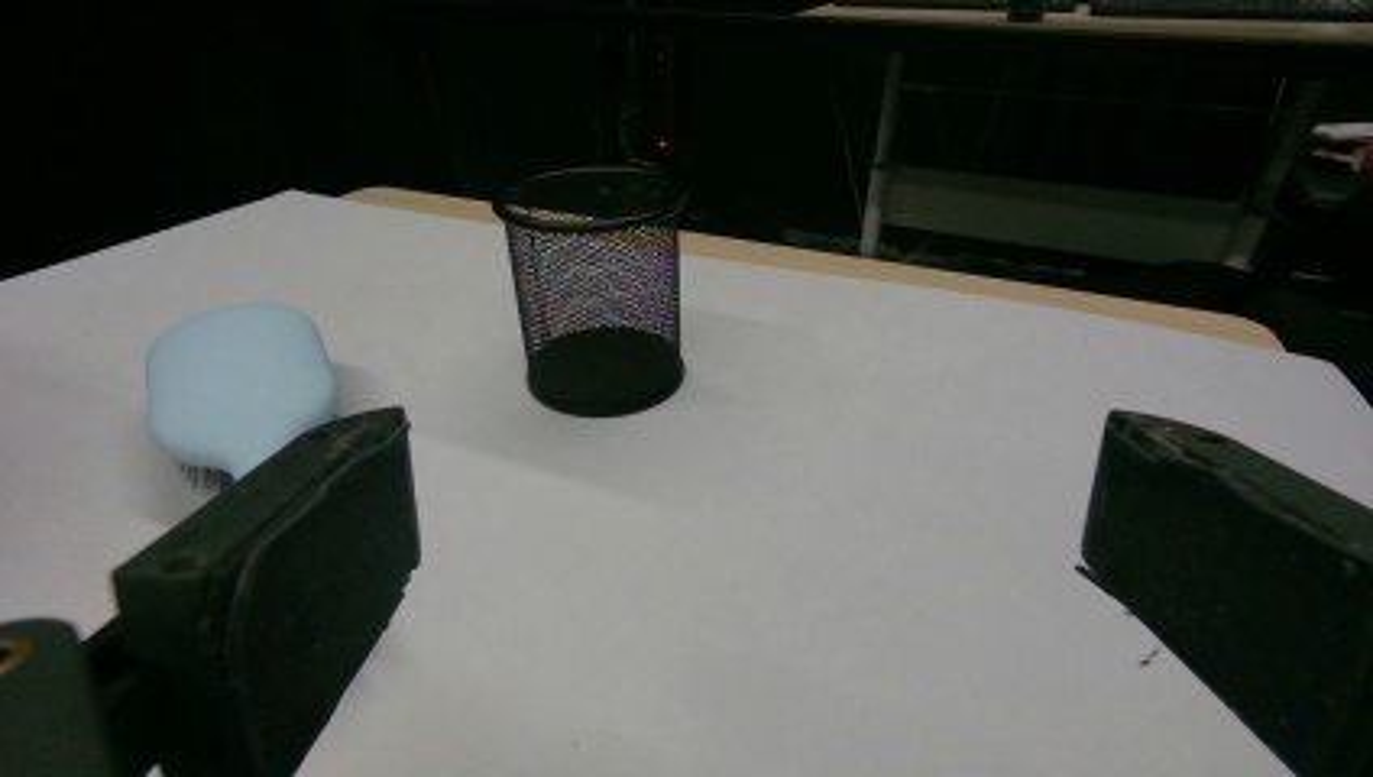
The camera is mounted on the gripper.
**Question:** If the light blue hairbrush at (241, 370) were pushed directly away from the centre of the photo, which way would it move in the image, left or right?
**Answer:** left

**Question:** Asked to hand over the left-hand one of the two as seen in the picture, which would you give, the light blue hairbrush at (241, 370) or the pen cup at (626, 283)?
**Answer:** the light blue hairbrush

